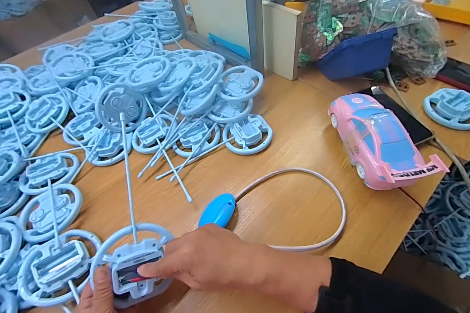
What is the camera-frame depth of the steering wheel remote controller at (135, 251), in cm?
29.6
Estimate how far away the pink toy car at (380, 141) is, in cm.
37.5
